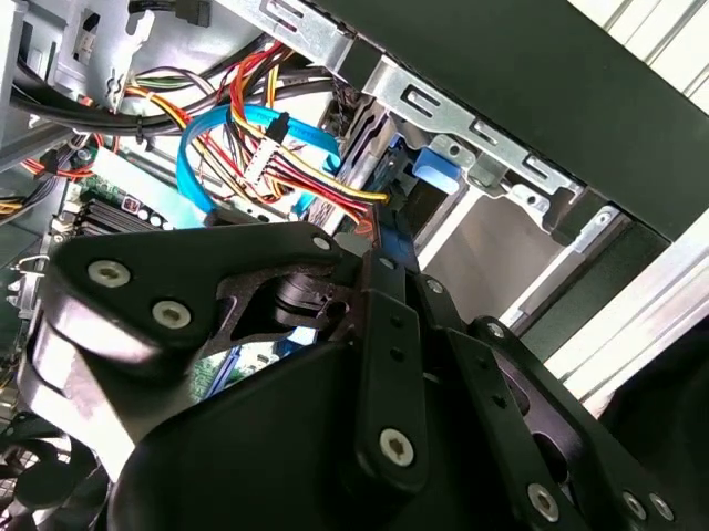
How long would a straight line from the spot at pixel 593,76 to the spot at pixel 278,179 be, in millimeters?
104 millimeters.
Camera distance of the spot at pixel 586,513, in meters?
0.08 meters.
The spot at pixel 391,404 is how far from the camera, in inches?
3 inches.
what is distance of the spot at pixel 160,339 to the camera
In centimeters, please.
7 centimeters.
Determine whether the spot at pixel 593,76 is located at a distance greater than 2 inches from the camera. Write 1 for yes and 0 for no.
1
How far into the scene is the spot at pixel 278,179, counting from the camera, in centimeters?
16 centimeters.
